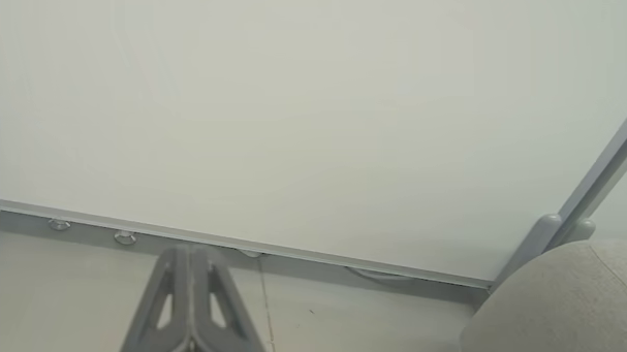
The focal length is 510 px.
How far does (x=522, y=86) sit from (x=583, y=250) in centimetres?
27.6

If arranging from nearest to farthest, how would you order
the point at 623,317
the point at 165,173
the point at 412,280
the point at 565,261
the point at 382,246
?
1. the point at 623,317
2. the point at 565,261
3. the point at 165,173
4. the point at 382,246
5. the point at 412,280

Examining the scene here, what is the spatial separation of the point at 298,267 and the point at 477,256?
1.084 ft

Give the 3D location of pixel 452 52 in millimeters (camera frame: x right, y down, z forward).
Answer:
(189, -171, 775)

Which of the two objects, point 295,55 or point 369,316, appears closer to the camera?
point 295,55

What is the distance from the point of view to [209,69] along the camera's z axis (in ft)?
2.288

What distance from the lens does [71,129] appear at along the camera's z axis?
2.264ft

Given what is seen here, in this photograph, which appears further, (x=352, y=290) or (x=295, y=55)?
(x=352, y=290)

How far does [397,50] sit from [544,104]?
264 mm

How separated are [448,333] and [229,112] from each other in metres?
0.594

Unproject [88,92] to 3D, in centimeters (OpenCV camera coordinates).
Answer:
(-31.2, -12.1, 67.0)

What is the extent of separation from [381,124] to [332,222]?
18.8cm

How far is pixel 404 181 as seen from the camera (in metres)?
0.876

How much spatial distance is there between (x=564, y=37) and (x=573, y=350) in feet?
1.458

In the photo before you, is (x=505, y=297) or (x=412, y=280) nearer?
(x=505, y=297)

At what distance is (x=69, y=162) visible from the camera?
71.6 cm

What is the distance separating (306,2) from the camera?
0.686m

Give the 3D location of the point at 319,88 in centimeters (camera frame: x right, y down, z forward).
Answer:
(0.7, -12.5, 75.3)

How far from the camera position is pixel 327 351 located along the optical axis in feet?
2.686

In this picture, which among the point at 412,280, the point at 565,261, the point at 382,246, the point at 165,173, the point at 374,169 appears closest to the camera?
the point at 565,261

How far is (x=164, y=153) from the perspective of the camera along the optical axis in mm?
747

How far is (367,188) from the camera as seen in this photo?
86.6 centimetres

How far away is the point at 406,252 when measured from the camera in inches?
37.86
